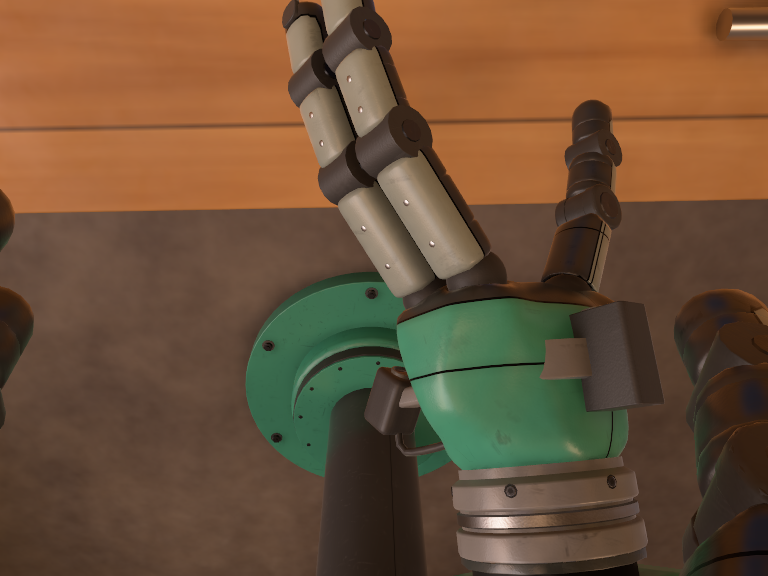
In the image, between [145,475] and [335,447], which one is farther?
[145,475]

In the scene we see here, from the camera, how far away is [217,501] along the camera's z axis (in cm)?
155.9

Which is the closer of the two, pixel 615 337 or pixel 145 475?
pixel 615 337

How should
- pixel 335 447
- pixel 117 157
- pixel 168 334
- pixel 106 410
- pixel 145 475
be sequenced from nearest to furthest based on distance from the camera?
pixel 117 157, pixel 335 447, pixel 168 334, pixel 106 410, pixel 145 475

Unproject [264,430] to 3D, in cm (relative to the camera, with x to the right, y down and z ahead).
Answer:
(-26.6, 31.7, 139.7)

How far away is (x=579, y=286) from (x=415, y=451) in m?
0.093

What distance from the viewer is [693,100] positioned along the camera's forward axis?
0.351 m

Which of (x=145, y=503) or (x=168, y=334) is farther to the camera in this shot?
(x=145, y=503)

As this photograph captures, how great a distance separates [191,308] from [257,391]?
0.738ft

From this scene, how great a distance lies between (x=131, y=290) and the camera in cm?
127.8

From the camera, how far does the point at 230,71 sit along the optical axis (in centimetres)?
33.9

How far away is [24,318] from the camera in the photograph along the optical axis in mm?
125

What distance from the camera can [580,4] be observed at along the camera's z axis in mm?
327

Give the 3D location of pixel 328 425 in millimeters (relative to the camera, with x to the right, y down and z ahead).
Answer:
(-113, 279, 1274)

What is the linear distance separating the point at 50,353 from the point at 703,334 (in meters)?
1.457

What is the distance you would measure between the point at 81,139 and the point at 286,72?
0.124 metres

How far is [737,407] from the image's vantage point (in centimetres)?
9.4

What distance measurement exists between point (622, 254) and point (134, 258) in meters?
0.974

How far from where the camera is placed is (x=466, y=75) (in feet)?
1.124

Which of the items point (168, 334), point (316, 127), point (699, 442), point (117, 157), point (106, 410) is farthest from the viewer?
point (106, 410)

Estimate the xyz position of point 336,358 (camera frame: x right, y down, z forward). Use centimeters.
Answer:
(-9.2, 13.7, 121.5)

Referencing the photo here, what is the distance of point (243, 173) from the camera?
0.366 metres
